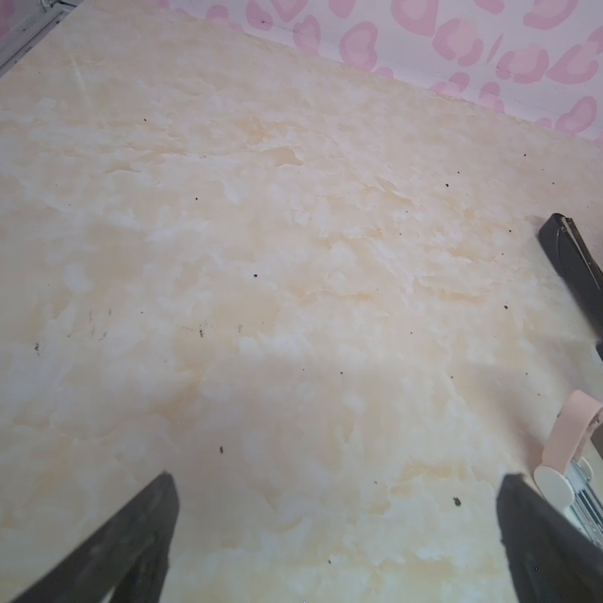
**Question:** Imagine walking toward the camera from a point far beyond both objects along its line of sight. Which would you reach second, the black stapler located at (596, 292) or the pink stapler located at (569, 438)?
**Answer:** The pink stapler

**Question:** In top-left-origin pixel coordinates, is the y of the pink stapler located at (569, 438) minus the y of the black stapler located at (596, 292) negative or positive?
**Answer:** Positive

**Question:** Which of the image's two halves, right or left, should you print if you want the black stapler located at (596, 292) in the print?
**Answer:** Right

